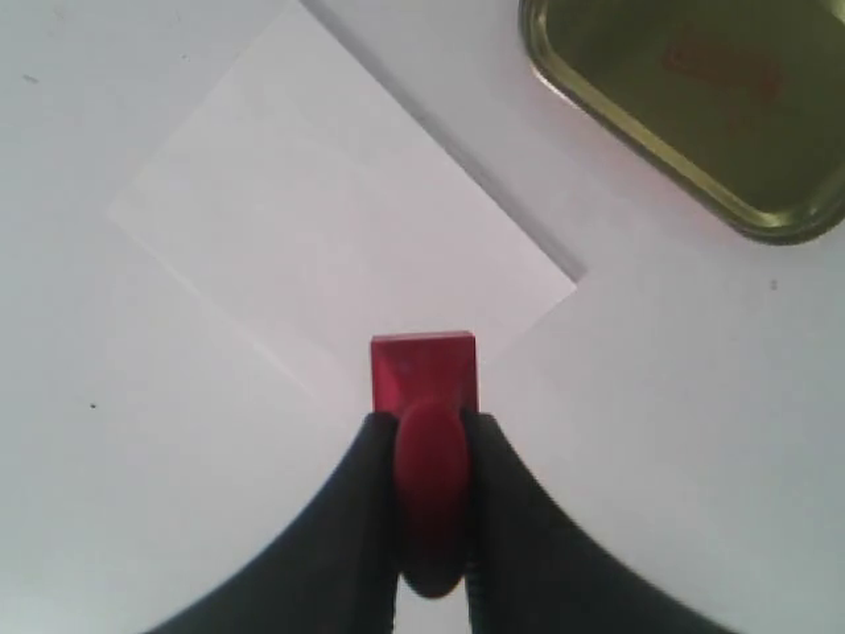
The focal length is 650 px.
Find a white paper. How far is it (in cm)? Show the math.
Position in the image: (300, 201)
Endpoints: (247, 331), (435, 143)
Size in pixels = √((435 − 247)² + (331 − 143)²) = 266 px
Real size ≈ 10.1 cm
Distance = focal length × real size / size in pixels = 650 × 10.1 / 266 = 24.7 cm
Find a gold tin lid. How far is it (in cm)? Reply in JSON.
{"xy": [726, 89], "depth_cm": 22.3}
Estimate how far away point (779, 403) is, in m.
0.247
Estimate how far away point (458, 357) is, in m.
0.115
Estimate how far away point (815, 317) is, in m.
0.240
